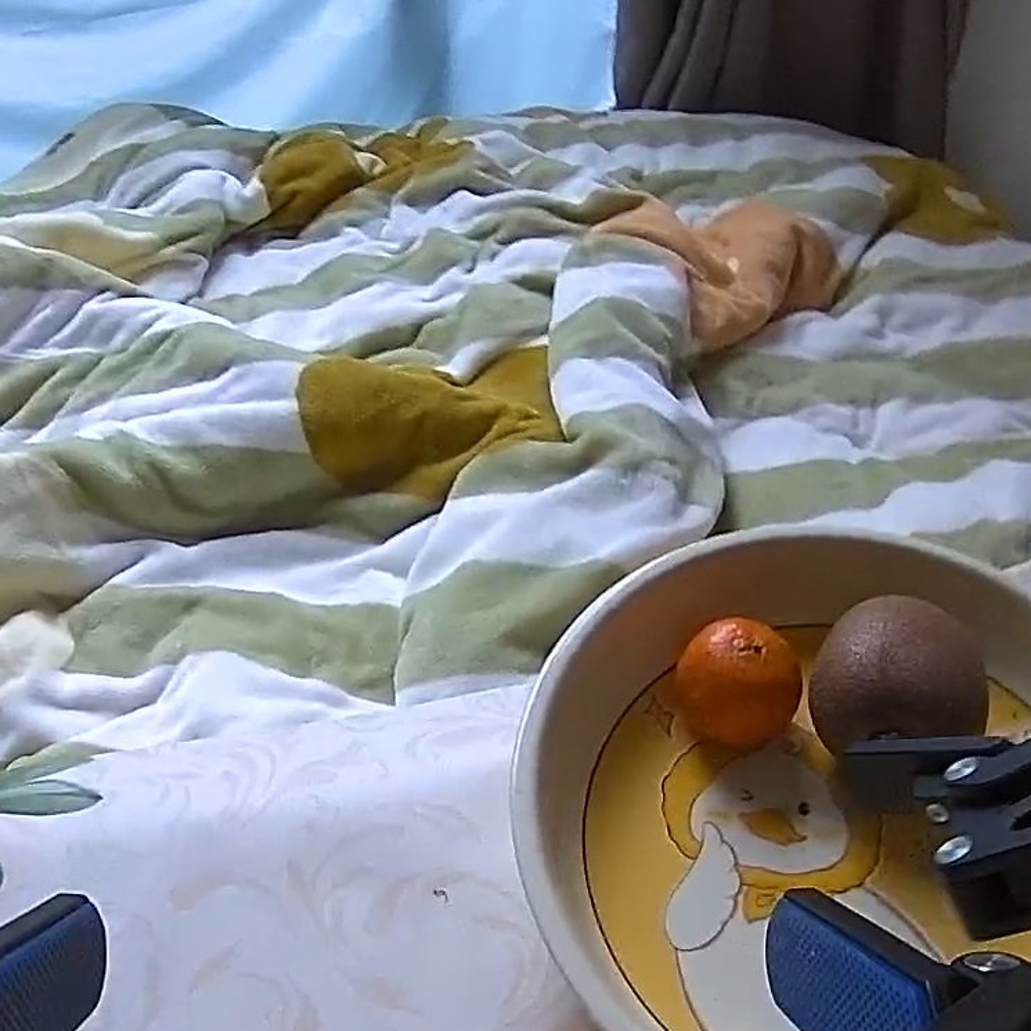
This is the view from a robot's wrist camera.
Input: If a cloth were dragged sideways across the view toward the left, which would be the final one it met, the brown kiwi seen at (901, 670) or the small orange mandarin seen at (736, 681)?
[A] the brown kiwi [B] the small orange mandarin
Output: [B] the small orange mandarin
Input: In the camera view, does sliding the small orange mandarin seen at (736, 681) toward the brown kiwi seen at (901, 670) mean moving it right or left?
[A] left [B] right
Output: [B] right
